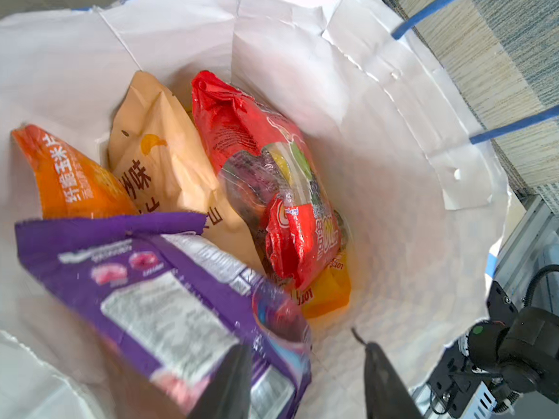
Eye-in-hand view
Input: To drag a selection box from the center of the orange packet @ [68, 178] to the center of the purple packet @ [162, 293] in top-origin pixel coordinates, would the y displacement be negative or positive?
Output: Positive.
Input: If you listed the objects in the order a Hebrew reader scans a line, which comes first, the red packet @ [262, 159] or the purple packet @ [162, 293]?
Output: The red packet.
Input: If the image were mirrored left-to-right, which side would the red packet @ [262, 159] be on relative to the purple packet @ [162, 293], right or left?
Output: Left.
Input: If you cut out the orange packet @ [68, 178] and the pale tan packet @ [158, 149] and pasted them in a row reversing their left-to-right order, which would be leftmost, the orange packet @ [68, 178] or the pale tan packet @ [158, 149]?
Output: The pale tan packet.
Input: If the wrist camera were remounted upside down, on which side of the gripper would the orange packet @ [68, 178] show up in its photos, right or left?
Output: Right.
